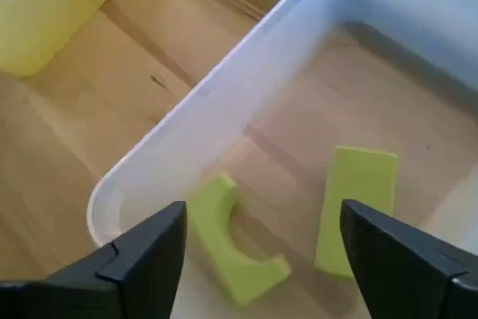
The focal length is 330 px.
Operator: Would taping a card over the left half of the image leave the yellow-green block located at (362,173) mostly uncovered?
Robot: yes
Operator: Suppose the planner mirrors the frame horizontally. Which side, left or right, holds the yellow bin located at (8,25)?
Robot: right
Operator: In a sideways sweep starting at the far left edge of the camera view, does the gripper line up with the yellow-green block located at (362,173) after or before its current spot?
Robot: after
Operator: Would the part of the yellow bin located at (8,25) be in the half of this photo touching the neighbouring image if the neighbour went on the left?
Robot: yes
